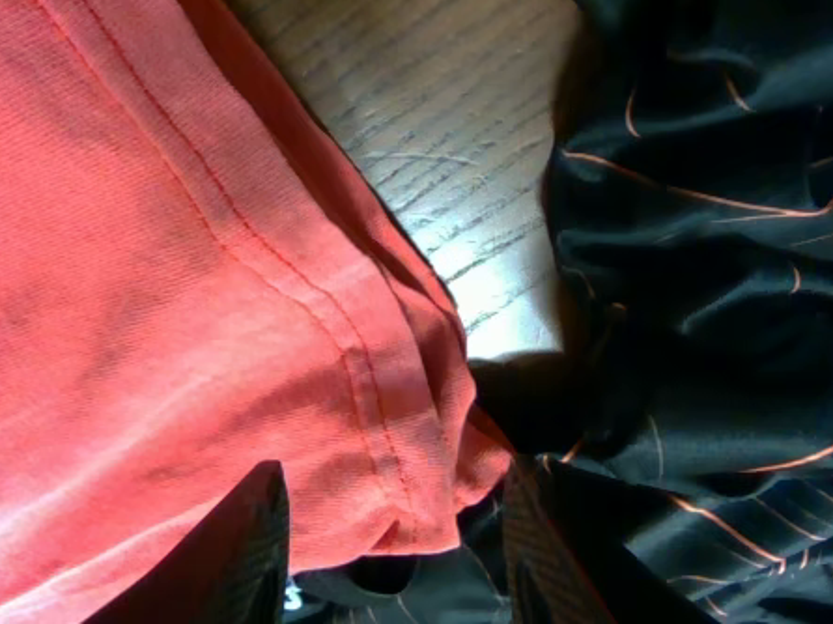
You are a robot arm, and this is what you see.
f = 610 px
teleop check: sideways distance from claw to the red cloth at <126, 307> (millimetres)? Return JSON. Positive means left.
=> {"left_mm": 60}
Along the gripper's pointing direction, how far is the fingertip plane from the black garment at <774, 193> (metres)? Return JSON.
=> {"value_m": 0.037}
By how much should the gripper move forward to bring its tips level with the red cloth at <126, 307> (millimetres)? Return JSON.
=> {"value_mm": 49}
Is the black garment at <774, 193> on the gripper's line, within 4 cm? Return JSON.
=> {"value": false}
